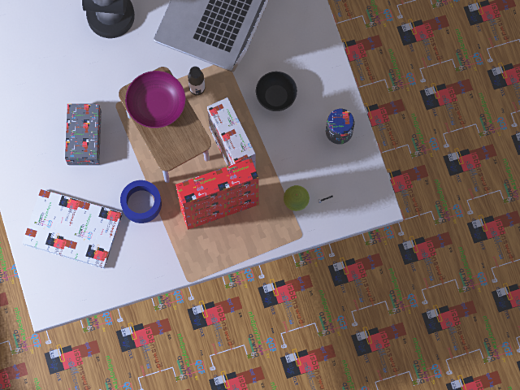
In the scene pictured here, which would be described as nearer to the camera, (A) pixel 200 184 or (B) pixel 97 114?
(A) pixel 200 184

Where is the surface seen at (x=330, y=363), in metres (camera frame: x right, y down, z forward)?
(0.226, 0.542, 5.087)

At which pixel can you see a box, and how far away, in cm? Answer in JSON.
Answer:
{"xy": [229, 133], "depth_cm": 412.4}

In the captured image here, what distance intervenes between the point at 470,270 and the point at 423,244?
0.17 m

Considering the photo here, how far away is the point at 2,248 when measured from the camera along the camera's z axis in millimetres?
5185

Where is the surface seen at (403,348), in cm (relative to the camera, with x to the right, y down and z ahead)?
(46.2, 49.6, 509.9)

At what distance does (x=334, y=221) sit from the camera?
4276 millimetres

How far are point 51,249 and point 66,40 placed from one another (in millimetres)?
605

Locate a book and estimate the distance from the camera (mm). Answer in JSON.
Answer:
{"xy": [72, 228], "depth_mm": 4246}

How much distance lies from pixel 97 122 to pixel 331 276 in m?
1.20

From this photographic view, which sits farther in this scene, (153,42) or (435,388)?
(435,388)

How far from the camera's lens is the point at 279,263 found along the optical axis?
517.1cm

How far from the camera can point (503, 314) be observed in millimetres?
5128

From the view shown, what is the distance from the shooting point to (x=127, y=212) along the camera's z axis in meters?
4.23

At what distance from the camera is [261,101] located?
14.226 feet

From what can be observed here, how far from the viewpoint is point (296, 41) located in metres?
4.41

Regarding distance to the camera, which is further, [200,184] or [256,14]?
[256,14]

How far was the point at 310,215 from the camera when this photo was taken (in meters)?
4.28

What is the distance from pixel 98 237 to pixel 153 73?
1.528 ft
